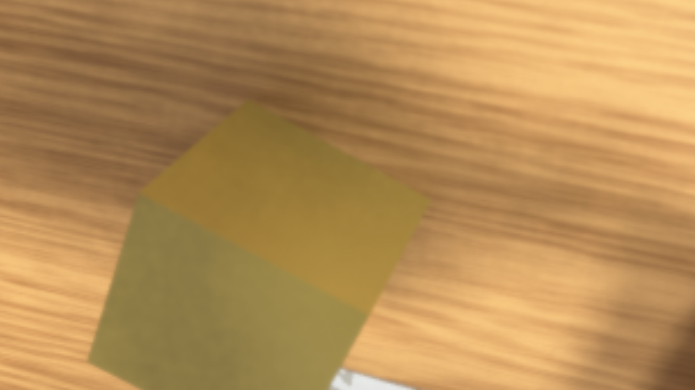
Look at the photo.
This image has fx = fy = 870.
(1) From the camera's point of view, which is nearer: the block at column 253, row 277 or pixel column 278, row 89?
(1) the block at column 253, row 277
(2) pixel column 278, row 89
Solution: 1
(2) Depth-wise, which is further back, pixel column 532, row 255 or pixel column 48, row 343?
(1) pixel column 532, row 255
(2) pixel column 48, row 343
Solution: 2
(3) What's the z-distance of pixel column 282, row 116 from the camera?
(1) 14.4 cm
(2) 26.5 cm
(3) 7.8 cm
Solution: 1
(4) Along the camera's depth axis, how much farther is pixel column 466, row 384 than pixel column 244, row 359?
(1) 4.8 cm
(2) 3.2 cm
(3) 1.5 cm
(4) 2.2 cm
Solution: 2
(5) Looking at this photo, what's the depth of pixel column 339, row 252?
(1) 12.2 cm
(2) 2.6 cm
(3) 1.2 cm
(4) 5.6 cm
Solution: 1
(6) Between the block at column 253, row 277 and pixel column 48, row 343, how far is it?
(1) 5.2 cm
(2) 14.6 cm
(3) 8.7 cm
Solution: 3
